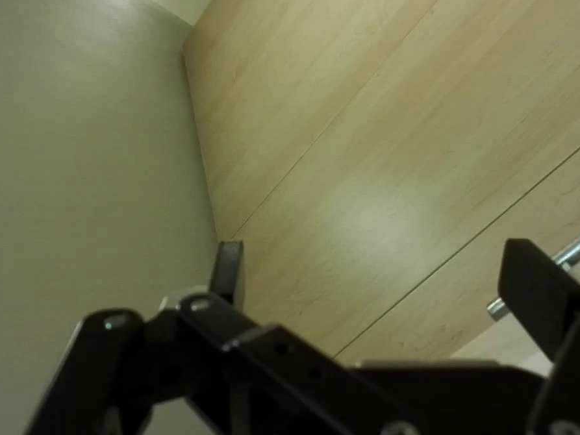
- Could you estimate how much farther the spot at 417,147 is from the camera than the spot at 485,226 (cm)? Answer in JSON.
- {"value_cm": 14.3}
- Any idea how far the spot at 145,97 is from the spot at 551,27 (cm)? Answer in JSON.
- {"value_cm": 112.5}
- What's the z-distance of the spot at 527,201 from the camera (cm)? Answer in JSON.
- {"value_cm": 57.7}
- Say whether the spot at 145,97 sits closer to the lens than the spot at 312,381 does. Answer in JSON.
- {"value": false}
- i need the depth for the spot at 551,27
Measure in cm. Answer in JSON.
- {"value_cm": 64.0}
